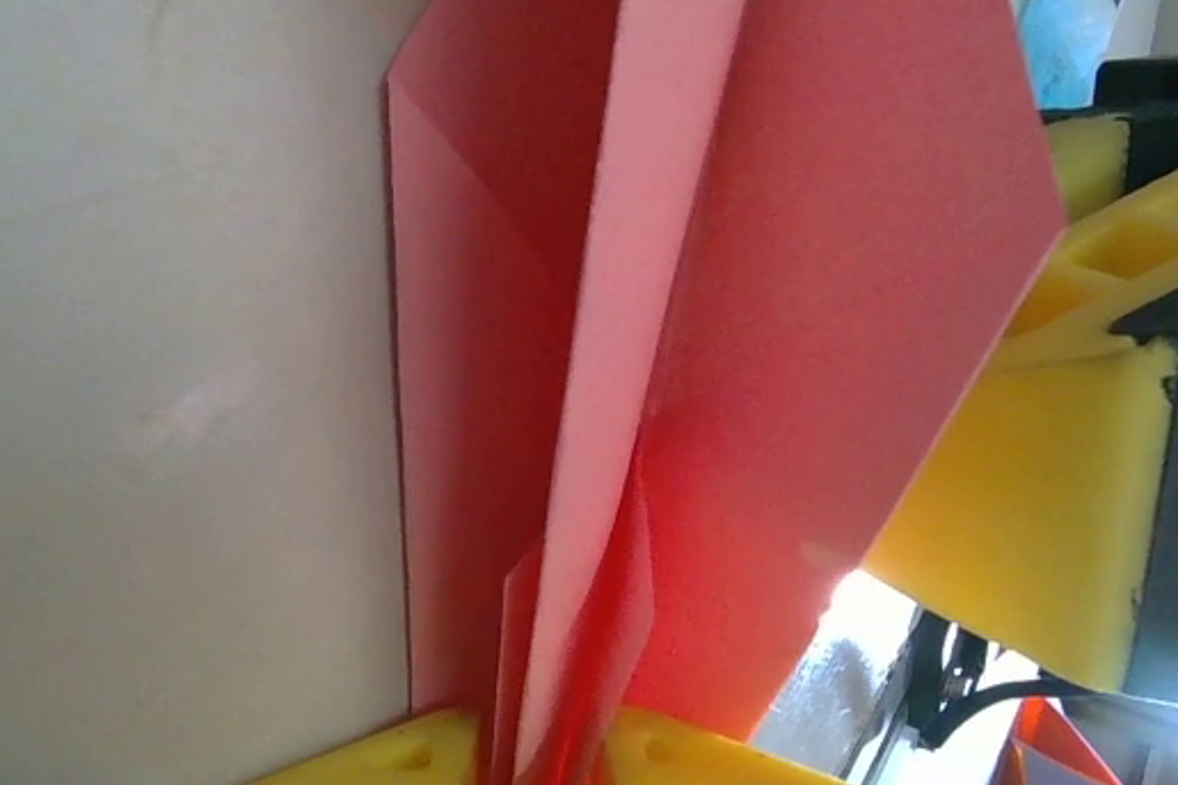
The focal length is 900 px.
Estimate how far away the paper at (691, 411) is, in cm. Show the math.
Physical size ≈ 4.8 cm
Edge pixels: (402, 421), (953, 403)
Apparent size = √((953 − 402)² + (421 − 403)²) = 551 px
Distance from the camera = focal length × physical size ÷ apparent size = 900 × 4.8 ÷ 551 = 7.8 cm
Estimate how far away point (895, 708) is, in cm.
29.8
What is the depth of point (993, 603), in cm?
8.8
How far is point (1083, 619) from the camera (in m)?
0.083
